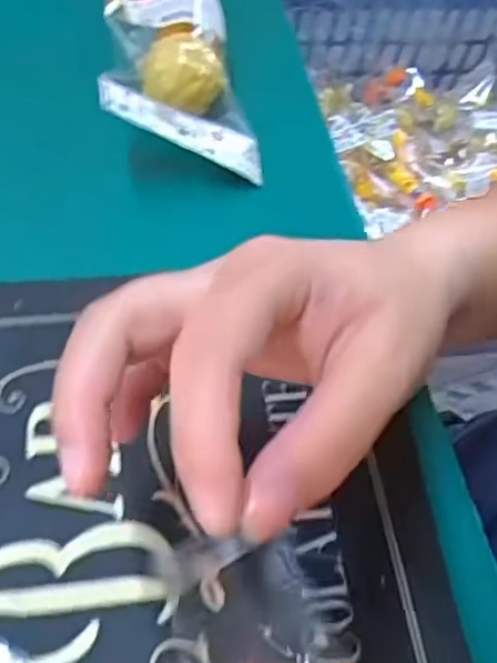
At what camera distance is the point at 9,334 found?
33.2cm

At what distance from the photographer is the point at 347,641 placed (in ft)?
0.918

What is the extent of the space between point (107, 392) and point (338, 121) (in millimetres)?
886

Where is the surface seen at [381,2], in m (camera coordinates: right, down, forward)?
(0.209, -0.517, 1.114)

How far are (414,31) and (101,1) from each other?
0.856m

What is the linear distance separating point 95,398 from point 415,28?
3.736ft

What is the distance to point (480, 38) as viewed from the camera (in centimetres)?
121.6

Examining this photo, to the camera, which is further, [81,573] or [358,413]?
[81,573]

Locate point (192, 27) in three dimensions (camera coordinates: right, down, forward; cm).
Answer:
(-3.1, -16.6, 38.4)

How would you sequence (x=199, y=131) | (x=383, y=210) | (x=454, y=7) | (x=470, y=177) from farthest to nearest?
(x=454, y=7) > (x=470, y=177) > (x=383, y=210) > (x=199, y=131)

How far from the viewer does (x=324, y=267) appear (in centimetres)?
21.1

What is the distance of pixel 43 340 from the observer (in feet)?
1.090

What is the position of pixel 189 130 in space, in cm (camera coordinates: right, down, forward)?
(-3.1, -10.6, 37.4)

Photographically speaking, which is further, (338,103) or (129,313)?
(338,103)

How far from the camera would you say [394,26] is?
45.00 inches

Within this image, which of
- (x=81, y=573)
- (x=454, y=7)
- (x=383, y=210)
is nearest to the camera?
(x=81, y=573)

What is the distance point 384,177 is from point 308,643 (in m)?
0.788

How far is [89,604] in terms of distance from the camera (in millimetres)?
278

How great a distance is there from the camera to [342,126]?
1.002 meters

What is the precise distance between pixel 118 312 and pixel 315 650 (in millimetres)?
158

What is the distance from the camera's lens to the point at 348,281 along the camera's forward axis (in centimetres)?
21.2

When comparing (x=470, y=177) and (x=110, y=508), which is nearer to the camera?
(x=110, y=508)
